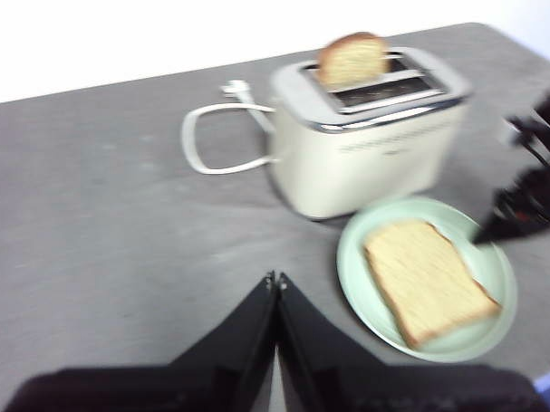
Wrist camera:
[INFO] lens-to-plate located at column 352, row 266 distance: 543 mm
[INFO] camera range gap the surface at column 520, row 19 over the surface at column 176, row 331: 739 mm
[INFO] the surface at column 431, row 176 camera distance: 625 mm
[INFO] the plate located at column 352, row 266 to the surface at column 332, row 272 dist: 27 mm
